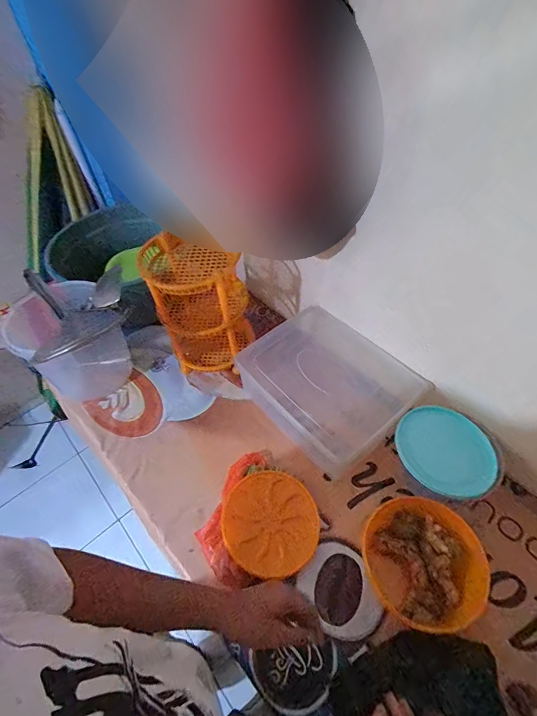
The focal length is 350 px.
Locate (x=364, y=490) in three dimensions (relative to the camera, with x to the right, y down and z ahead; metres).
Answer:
(0.205, 0.284, 0.762)

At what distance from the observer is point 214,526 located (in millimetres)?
696

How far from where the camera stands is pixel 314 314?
0.881 m

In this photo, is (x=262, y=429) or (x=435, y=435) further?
(x=262, y=429)

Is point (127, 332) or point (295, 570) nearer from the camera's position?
point (295, 570)

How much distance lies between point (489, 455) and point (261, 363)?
52.2 centimetres

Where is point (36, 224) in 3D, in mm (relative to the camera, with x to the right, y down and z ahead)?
(-943, -544, 1438)

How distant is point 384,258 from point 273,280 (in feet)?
1.277

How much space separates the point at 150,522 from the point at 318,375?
0.509m

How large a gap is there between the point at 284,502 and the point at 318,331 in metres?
0.410

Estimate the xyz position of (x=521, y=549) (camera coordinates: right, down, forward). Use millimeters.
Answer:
(482, 366, 675)

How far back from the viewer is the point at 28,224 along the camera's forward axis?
56.92 inches

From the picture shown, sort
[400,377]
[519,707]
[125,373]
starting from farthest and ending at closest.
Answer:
[125,373], [400,377], [519,707]

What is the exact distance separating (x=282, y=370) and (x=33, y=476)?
4.405 ft

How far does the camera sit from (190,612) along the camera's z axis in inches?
18.34

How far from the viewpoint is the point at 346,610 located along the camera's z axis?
629mm

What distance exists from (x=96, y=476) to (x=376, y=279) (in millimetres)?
1525

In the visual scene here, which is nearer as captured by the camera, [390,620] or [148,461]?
[390,620]

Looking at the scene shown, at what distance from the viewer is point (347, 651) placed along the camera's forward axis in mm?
594

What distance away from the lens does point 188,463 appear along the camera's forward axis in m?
0.859

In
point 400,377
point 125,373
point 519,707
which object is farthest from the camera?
point 125,373

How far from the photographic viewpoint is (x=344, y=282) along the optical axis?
0.829 m

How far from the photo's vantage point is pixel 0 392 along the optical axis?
156.0cm
